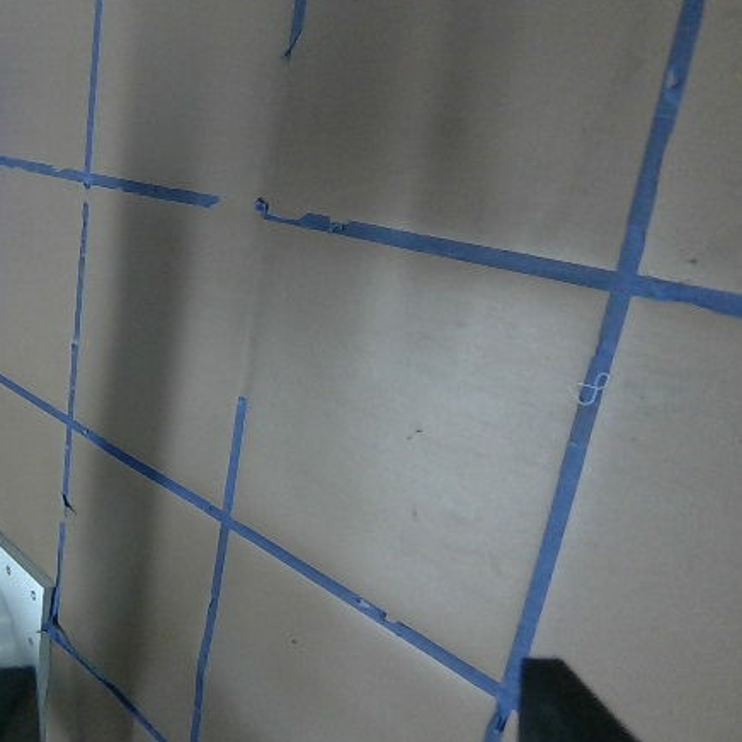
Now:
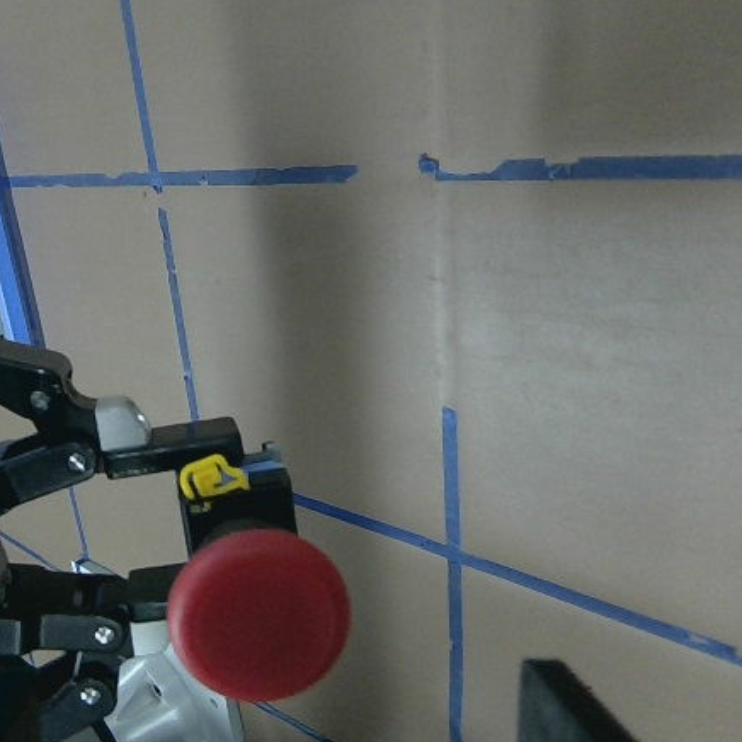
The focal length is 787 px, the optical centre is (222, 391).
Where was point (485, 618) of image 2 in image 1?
[237, 577]
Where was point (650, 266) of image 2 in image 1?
[376, 308]
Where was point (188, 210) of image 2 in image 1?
[103, 207]
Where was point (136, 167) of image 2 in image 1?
[76, 166]
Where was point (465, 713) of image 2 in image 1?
[210, 662]
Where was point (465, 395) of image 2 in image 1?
[254, 389]
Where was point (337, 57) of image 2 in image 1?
[222, 114]
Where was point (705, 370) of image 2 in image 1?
[396, 390]
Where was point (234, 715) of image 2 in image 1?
[45, 651]
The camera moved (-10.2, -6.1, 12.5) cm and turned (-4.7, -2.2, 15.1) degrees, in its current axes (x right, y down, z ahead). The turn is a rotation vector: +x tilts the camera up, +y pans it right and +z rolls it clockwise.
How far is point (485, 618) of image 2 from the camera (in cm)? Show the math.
Match in image 1: (237, 577)
Lens distortion: small
Corrected for the turn = (237, 577) rotated by (4.7, 2.2, -15.1) degrees = (305, 497)
Parallax in x = 305 - 485 = -180 px
Pixels from centre = 305 - 222 = 83 px
Depth = (focal length · move right - pixels from centre · move ahead) / parallax = (787 · (-10.2) - 83 · 12.5) / (-180) = (-8027.4 - 1037.5) / (-180) = -9064.9 / (-180) = 50.4 cm
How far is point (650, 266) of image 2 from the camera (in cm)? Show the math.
Match in image 1: (376, 308)
Lens distortion: small
Corrected for the turn = (376, 308) rotated by (4.7, 2.2, -15.1) degrees = (374, 200)
Parallax in x = 374 - 650 = -276 px
Pixels from centre = 374 - 222 = 152 px
Depth = (focal length · move right - pixels from centre · move ahead) / parallax = (787 · (-10.2) - 152 · 12.5) / (-276) = (-8027.4 - 1900) / (-276) = -9927.4 / (-276) = 36.0 cm
